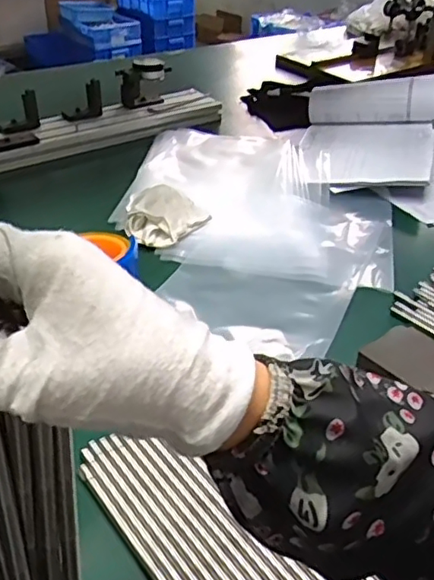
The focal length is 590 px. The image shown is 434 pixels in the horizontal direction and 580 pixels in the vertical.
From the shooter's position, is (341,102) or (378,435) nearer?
(378,435)

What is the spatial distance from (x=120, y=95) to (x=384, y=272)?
57.6 cm

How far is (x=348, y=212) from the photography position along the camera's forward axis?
2.563 feet

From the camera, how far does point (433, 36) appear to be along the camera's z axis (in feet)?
4.305

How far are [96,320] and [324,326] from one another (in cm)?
42.4

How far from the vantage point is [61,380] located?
0.618 feet

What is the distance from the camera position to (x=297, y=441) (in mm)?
220

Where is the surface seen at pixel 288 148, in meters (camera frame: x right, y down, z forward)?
(0.115, -0.228, 0.935)

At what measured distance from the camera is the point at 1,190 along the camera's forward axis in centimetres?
86.6

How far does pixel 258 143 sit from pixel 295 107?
16.8cm

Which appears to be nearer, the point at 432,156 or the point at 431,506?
the point at 431,506

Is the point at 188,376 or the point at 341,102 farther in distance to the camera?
the point at 341,102

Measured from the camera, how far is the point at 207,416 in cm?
21.0

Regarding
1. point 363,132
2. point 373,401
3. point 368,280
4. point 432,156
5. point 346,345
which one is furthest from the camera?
point 363,132

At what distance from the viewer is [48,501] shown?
255mm

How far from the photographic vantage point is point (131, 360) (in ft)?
0.649

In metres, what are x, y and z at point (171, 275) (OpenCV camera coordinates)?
(-0.051, -0.016, 0.668)

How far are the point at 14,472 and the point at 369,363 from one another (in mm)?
358

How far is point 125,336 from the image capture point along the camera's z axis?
0.657 feet

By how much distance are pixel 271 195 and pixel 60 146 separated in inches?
13.02

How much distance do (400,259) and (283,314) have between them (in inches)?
6.93

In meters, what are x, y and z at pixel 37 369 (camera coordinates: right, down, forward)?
(-0.056, 0.025, 0.188)

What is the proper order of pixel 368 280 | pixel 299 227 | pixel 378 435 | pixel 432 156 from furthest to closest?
pixel 432 156 → pixel 299 227 → pixel 368 280 → pixel 378 435
